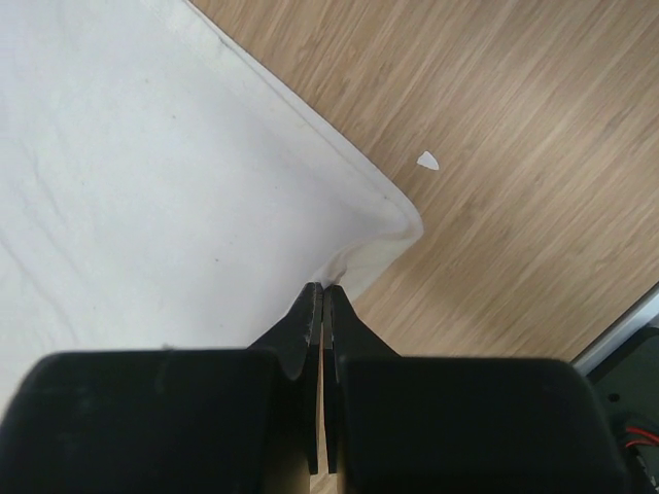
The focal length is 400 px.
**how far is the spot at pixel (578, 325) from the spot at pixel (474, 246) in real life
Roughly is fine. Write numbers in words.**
eighty-three millimetres

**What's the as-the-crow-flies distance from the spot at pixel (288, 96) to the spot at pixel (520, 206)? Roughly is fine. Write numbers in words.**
one hundred sixty-two millimetres

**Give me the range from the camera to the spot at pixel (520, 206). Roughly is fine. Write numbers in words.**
two hundred forty-six millimetres

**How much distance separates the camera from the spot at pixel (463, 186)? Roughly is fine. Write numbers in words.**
two hundred fifty-one millimetres

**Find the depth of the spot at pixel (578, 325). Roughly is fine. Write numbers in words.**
two hundred fifty-six millimetres

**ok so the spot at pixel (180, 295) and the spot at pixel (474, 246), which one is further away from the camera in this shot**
the spot at pixel (180, 295)

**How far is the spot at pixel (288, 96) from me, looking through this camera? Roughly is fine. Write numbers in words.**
two hundred sixty-two millimetres

